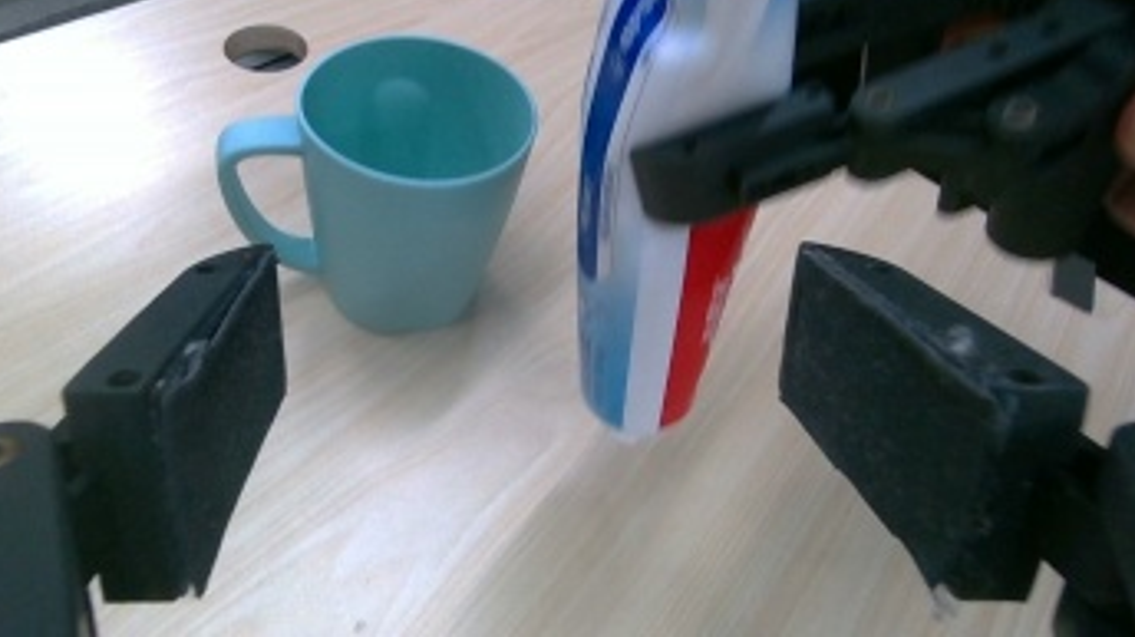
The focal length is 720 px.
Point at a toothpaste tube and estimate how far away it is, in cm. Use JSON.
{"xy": [694, 37], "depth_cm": 13.9}
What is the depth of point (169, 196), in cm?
34.5
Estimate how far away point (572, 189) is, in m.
0.390
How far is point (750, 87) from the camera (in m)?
0.144
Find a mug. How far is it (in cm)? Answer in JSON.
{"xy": [410, 133], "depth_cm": 31.6}
